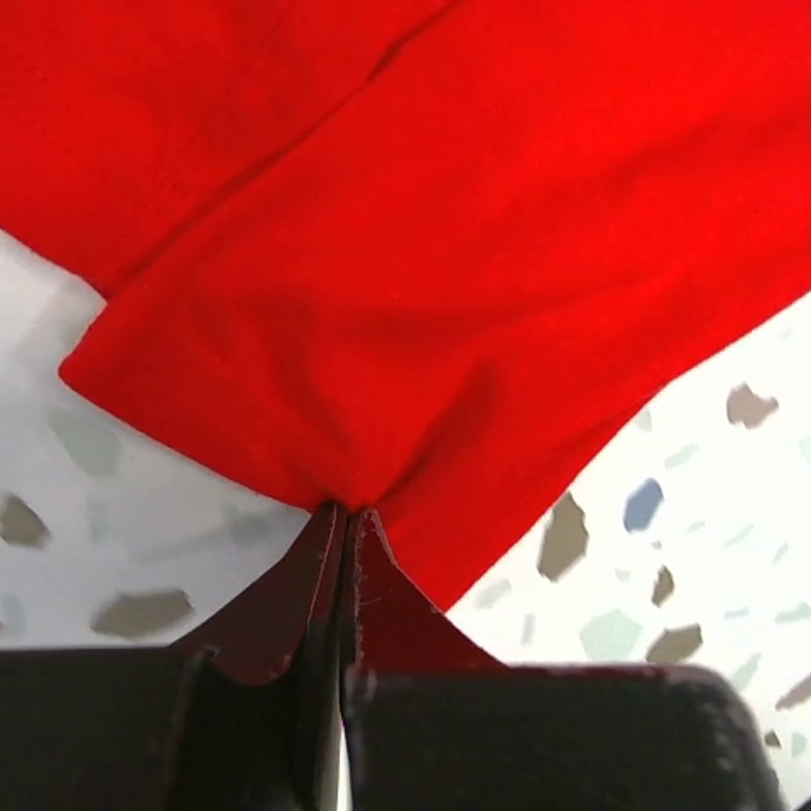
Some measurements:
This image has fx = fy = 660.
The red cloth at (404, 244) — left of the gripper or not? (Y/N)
N
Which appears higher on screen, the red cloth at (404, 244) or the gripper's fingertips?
the red cloth at (404, 244)
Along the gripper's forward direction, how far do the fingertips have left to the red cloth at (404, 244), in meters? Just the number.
0.032
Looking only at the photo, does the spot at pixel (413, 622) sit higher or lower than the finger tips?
lower
